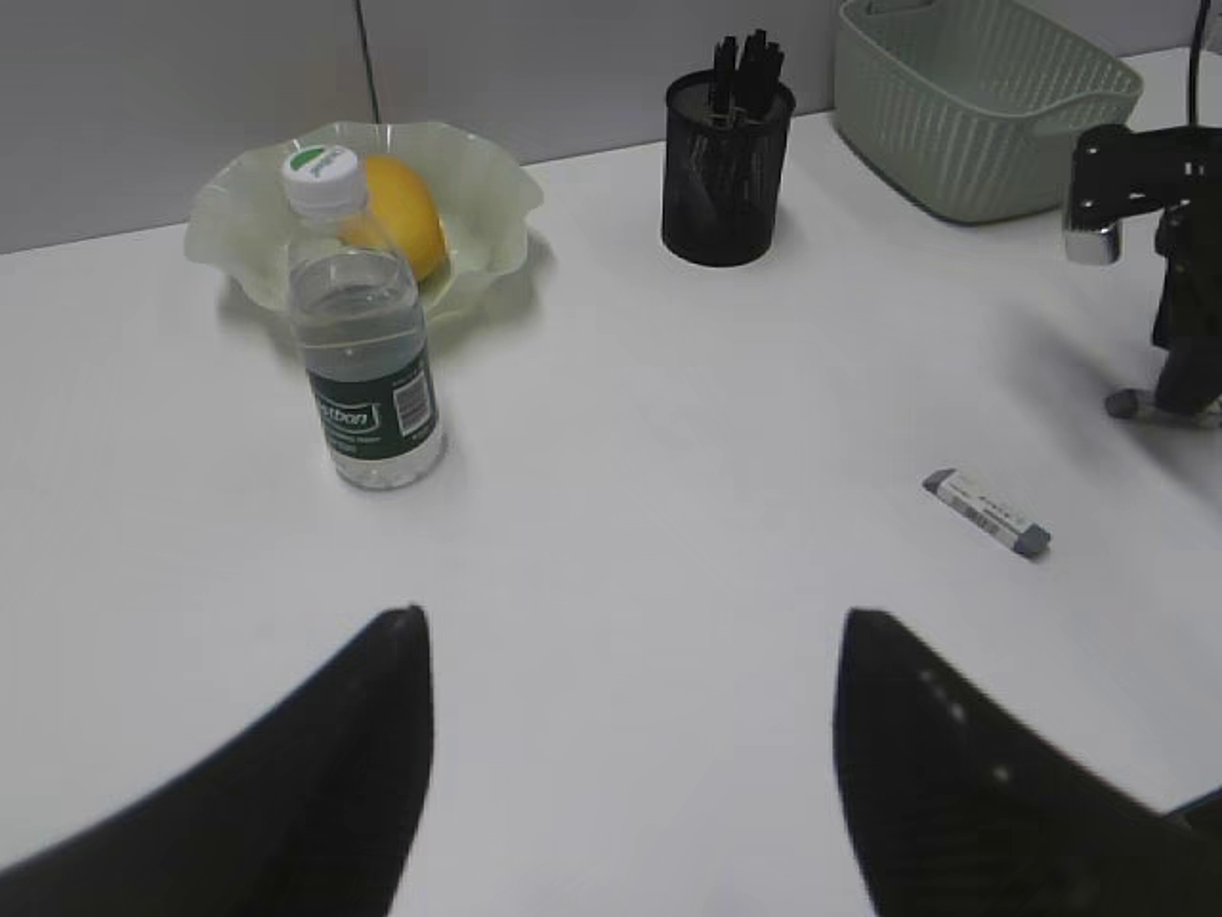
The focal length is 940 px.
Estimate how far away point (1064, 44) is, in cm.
71.1
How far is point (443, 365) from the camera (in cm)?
55.5
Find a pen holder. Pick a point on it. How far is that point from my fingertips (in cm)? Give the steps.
Where the fingertips would meet: at (629, 671), depth ~ 12.0 cm
Pen holder: at (722, 157), depth ~ 58.0 cm
Forward = object depth - fingertip depth = 58.0 - 12.0 = 46.0 cm
Right of the fingertips ~ 6.6 cm
Down from the fingertips ~ -19.6 cm
Total distance = sqrt(forward**2 + right**2 + down**2) = sqrt(46.0**2 + 6.6**2 + (-19.6)**2) = 50.4 cm
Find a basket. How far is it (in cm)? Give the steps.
Position in the image: (944, 125)
Edge pixels: (837, 111), (1129, 111)
Size in the image = 1129 - 837 = 292 px
Actual size ~ 21.0 cm
Depth = focal length * actual size / size in the image = 940 * 21.0 / 292 = 67.6 cm
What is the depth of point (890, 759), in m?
0.099
